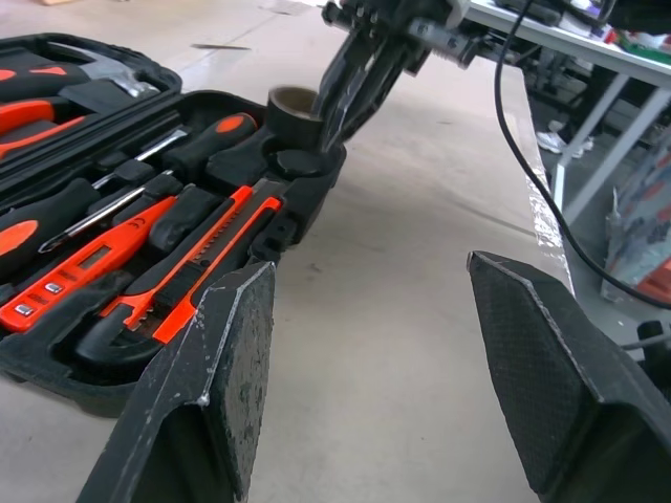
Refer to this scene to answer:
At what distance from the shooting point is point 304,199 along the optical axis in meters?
0.262

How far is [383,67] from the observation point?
0.877 feet

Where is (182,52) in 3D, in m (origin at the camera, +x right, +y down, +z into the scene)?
(-0.162, -0.210, 0.429)

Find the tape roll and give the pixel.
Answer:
[293,110]

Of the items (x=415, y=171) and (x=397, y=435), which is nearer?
(x=397, y=435)

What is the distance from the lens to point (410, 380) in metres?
0.205

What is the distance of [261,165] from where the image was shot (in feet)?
0.920

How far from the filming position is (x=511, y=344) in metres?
0.079

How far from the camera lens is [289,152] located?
299 mm

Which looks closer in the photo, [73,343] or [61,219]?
[73,343]

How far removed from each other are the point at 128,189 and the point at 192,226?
50 mm

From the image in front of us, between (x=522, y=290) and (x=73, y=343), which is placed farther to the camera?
(x=73, y=343)

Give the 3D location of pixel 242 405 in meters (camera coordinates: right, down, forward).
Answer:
(-0.016, 0.026, 0.069)

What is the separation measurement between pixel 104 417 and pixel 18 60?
299 mm

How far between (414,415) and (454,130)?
0.324 m

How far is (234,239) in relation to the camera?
227 mm

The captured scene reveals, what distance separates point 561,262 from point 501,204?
6.9 cm

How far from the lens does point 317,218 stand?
0.921ft
